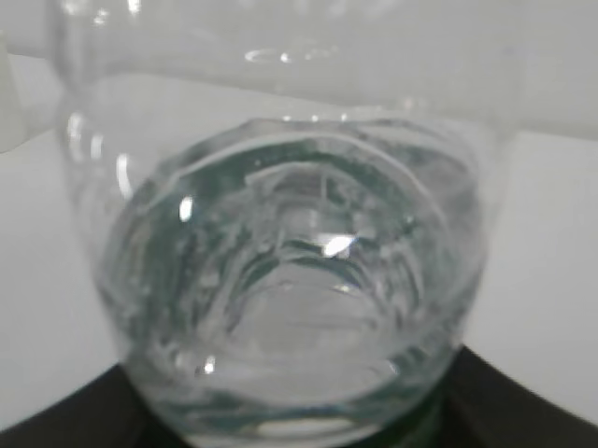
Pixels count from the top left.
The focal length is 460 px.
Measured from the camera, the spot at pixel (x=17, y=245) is 27.6 centimeters away.
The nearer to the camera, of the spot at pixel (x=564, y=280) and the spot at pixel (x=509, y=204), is the spot at pixel (x=564, y=280).
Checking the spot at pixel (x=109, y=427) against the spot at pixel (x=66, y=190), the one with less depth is the spot at pixel (x=109, y=427).
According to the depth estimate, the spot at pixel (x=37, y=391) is 19.4 centimeters from the camera.
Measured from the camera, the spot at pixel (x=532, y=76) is 34.9 centimeters away.
